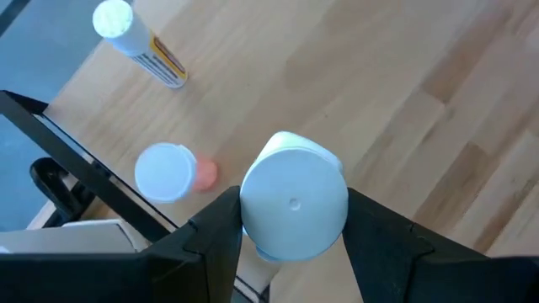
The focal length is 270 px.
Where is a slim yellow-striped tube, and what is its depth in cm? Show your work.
Position in the image: (138, 38)
Edge pixels: (129, 57), (153, 32)
Size in the image = √((153 - 129)² + (57 - 32)²) = 35 px
Real size ≈ 1.7 cm
Depth = focal length × real size / size in the image = 270 × 1.7 / 35 = 13.1 cm
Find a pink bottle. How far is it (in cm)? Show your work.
Position in the image: (173, 172)
Edge pixels: (176, 145), (176, 199)
Size in the image = 199 - 145 = 54 px
Real size ≈ 2.4 cm
Depth = focal length × real size / size in the image = 270 × 2.4 / 54 = 12.0 cm
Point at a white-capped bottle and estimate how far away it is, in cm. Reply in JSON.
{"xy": [294, 204], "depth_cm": 9.2}
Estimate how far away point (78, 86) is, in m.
0.190
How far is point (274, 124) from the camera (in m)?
0.180
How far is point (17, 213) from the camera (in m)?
1.218
